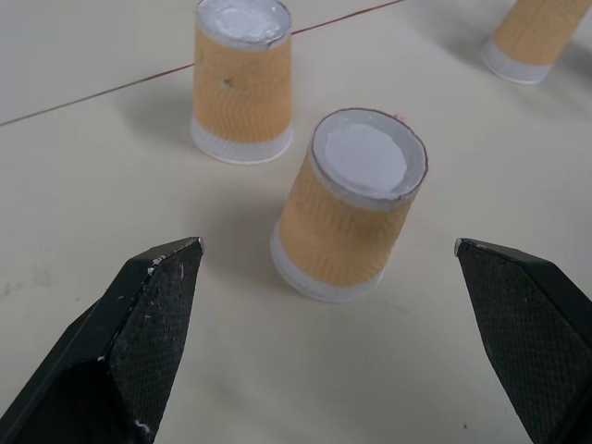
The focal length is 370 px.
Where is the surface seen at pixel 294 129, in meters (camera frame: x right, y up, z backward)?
(-0.001, 0.072, -0.279)

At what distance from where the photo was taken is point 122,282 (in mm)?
69

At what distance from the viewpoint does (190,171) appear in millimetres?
249

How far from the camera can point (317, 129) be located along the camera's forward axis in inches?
6.65

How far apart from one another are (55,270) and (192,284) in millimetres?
149

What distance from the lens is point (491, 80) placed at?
13.82 inches

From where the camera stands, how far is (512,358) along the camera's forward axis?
7.7cm

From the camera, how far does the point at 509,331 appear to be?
78mm

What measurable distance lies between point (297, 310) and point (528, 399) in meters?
0.146

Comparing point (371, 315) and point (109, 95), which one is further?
point (109, 95)

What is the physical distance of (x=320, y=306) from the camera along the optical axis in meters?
0.211

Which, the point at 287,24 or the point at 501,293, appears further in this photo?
the point at 287,24

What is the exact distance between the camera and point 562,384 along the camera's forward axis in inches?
2.46

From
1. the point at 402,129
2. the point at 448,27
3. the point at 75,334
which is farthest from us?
the point at 448,27

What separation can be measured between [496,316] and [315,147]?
104 mm

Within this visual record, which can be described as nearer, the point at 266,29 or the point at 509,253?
the point at 509,253

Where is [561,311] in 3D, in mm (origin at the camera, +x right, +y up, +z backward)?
(47, -16, -64)

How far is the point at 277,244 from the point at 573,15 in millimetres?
320

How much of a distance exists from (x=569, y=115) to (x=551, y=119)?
0.023 meters

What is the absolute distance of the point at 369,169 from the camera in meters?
0.163

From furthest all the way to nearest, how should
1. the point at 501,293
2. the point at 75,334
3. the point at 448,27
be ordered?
the point at 448,27 → the point at 501,293 → the point at 75,334

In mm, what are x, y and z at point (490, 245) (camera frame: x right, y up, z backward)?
(51, -6, -95)

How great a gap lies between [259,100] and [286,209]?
0.227ft
